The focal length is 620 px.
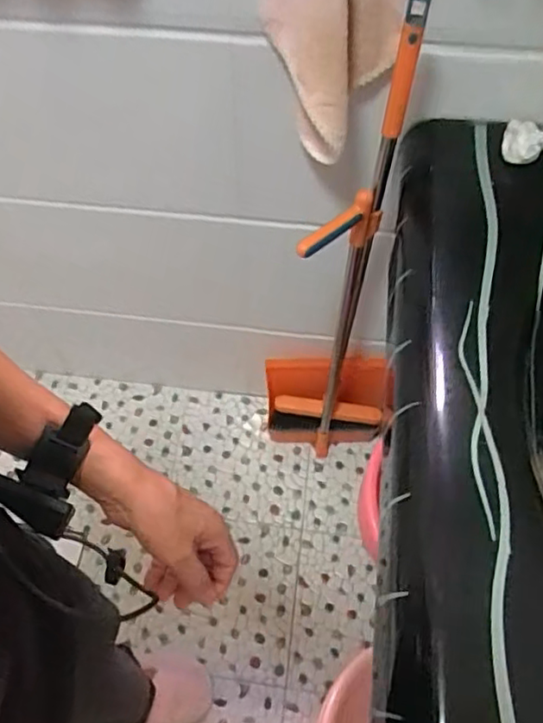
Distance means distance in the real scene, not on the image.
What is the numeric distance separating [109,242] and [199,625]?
0.742 meters

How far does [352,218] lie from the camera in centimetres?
77.0

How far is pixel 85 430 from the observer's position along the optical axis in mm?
461

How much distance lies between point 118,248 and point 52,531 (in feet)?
2.359

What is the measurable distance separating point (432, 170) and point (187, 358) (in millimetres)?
716

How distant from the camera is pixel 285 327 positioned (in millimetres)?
1183

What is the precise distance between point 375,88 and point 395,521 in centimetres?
61.6

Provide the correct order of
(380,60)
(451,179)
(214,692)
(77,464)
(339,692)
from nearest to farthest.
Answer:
(77,464)
(380,60)
(451,179)
(339,692)
(214,692)

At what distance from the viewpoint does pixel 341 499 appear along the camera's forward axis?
1317 mm

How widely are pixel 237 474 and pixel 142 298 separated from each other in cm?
43.5

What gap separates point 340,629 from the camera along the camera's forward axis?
1185 millimetres

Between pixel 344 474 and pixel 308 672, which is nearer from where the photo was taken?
pixel 308 672

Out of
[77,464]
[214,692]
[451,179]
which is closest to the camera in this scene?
[77,464]

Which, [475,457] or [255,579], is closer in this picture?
[475,457]

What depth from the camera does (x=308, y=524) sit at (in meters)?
1.300

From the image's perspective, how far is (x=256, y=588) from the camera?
4.029ft

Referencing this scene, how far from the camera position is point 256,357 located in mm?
1289

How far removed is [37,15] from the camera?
71.4 cm

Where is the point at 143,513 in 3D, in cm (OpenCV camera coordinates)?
(-9.8, 11.6, 46.8)

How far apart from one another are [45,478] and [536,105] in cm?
70.8

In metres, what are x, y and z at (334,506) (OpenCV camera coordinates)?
(0.131, 0.307, 1.309)

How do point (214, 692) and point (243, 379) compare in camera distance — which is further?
point (243, 379)

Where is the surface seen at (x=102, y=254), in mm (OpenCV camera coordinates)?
(-308, -193, 1106)
